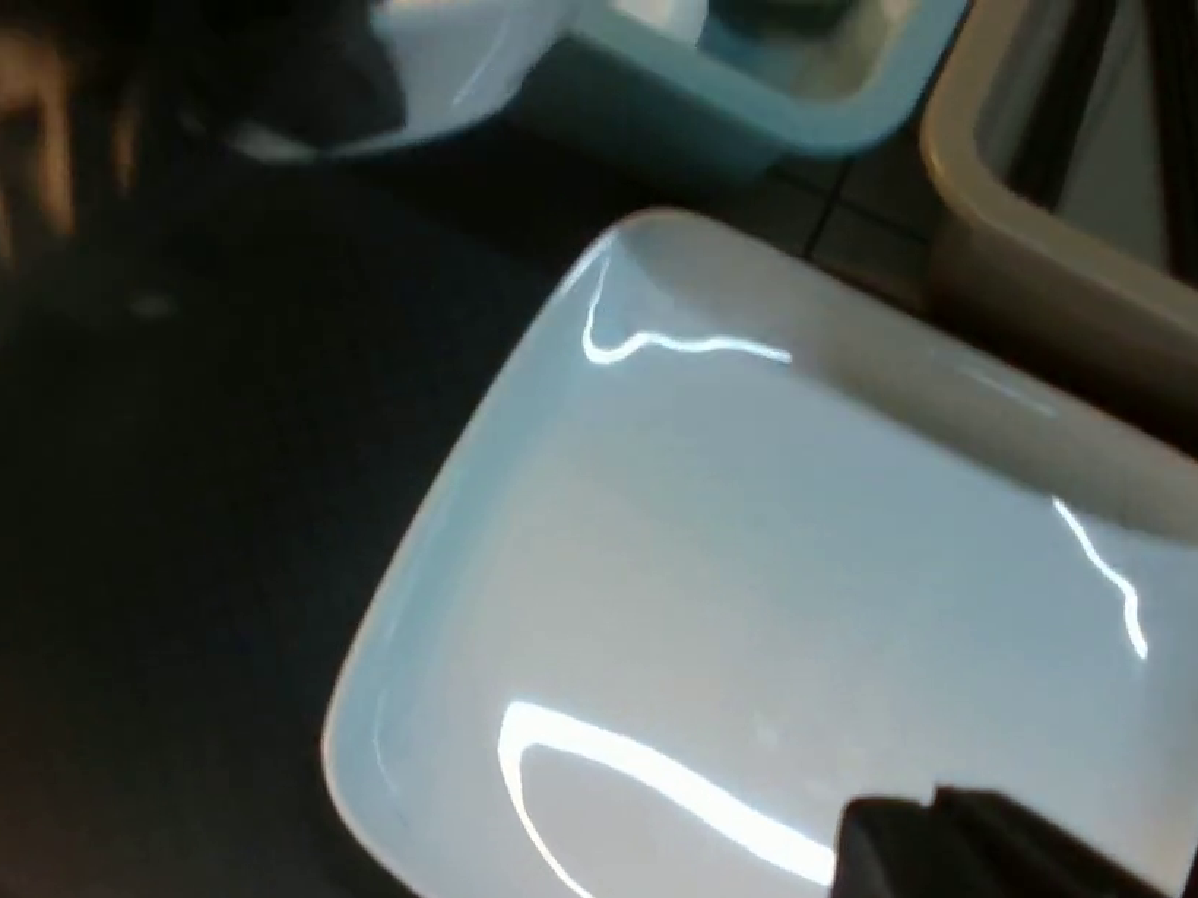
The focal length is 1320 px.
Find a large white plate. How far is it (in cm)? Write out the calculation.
Pixel: (796, 612)
Opposite edges: (422, 504), (1185, 885)
Size in the image = sqrt((1185 - 422)^2 + (885 - 504)^2) = 853 px
Actual size: about 25.1 cm
Distance = focal length * actual size / size in the image = 1320 * 25.1 / 853 = 38.8 cm
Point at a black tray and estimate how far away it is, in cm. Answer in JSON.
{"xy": [97, 584], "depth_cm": 40.6}
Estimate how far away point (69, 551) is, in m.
0.409
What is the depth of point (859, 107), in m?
0.383
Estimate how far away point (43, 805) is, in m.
0.384
